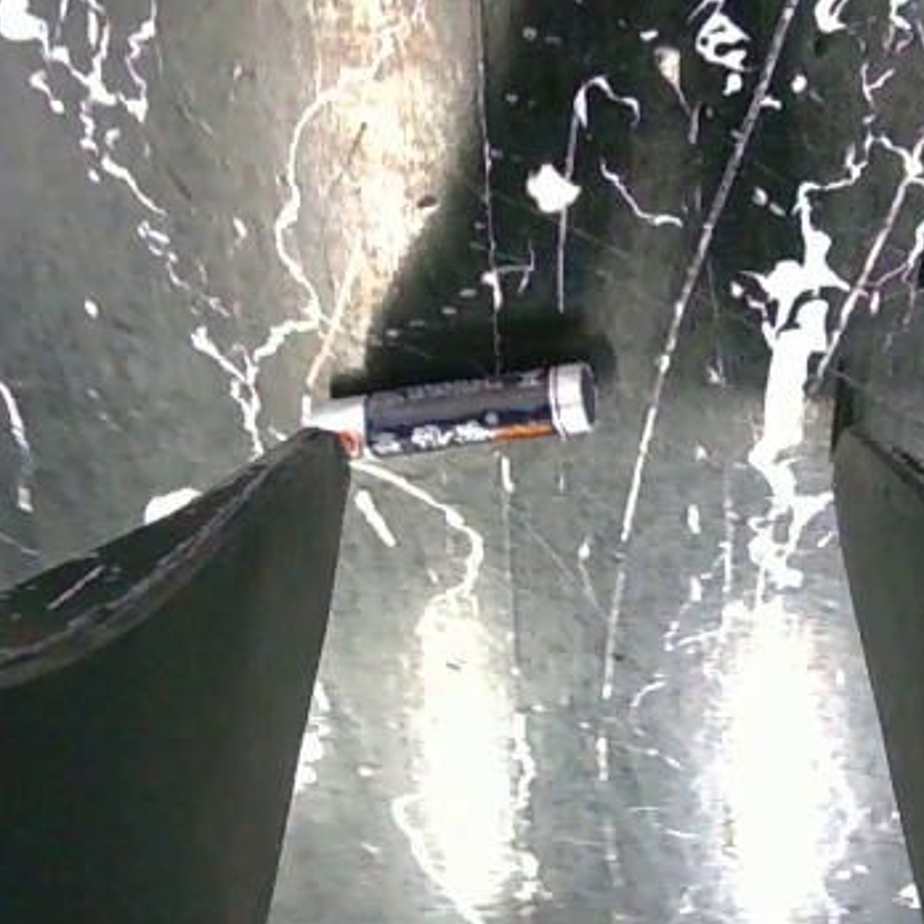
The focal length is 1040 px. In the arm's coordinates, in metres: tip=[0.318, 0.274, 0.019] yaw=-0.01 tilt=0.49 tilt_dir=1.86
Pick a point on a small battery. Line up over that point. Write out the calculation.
Small battery: pixel (521, 404)
Spot straight below the gripper: (603, 428)
Offset right in the image ≈ -0.010 m
Offset up in the image ≈ 0.008 m
Image right, in the arm's axes = (cos(yaw), sin(yaw)) = (cos(-0.01), sin(-0.01)) = (1.000, -0.010)
Image up, in the arm's axes = (-sin(yaw), cos(yaw)) = (0.010, 1.000)
Move = offset right * image right + offset up * image up = -0.010 * (1.000, -0.010) + 0.008 * (0.010, 1.000) = (-0.010, 0.008) m
Target = tip + move = (0.318, 0.274) + (-0.010, 0.008) = (0.308, 0.282) m
Length of the move = sqrt((-0.010)^2 + 0.008^2) = 0.013 m
Lined up already (within 0.02 m)? 0.013 < 0.02, so yes
